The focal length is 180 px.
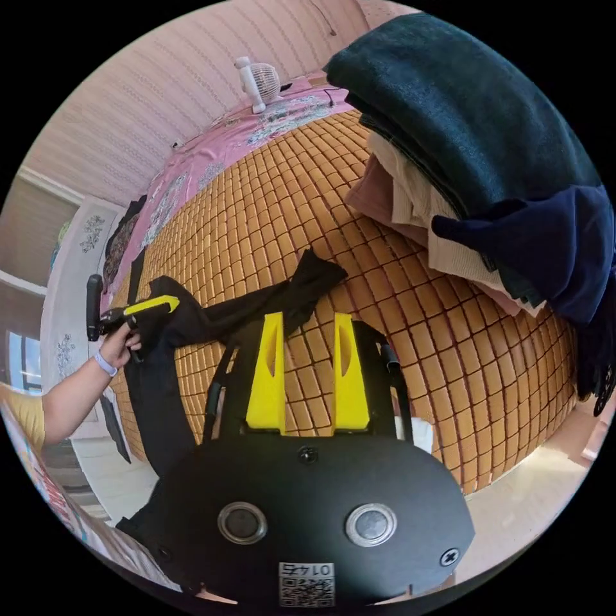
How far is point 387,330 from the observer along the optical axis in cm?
18.6

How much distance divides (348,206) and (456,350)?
22.7 centimetres

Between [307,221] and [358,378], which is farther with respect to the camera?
[307,221]

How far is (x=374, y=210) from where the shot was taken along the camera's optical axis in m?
0.185

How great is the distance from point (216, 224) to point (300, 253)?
22.2 centimetres

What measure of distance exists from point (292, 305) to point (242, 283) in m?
0.102

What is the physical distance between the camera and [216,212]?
12.87 inches

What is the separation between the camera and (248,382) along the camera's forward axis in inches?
2.84

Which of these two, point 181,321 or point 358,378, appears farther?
point 181,321

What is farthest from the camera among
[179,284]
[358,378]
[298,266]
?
[179,284]

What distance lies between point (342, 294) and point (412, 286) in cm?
8.2

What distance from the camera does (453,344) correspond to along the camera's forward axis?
0.156 meters

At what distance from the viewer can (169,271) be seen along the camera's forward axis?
0.365m

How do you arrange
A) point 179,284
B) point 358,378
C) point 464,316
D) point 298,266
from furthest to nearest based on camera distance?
point 179,284 → point 298,266 → point 464,316 → point 358,378

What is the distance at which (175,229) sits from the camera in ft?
1.281

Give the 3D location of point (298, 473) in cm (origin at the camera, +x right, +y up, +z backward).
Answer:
(-0.3, -4.5, -3.9)

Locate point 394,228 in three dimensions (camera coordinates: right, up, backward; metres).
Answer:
(0.102, 0.101, -0.185)

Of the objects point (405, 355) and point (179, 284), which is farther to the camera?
point (179, 284)

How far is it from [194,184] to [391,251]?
0.608 metres

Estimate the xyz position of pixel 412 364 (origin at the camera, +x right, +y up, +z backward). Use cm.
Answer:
(11.2, -5.4, -17.1)

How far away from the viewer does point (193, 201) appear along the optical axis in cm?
38.3

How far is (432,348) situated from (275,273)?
22.1 cm

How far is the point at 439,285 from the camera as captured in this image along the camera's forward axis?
169mm
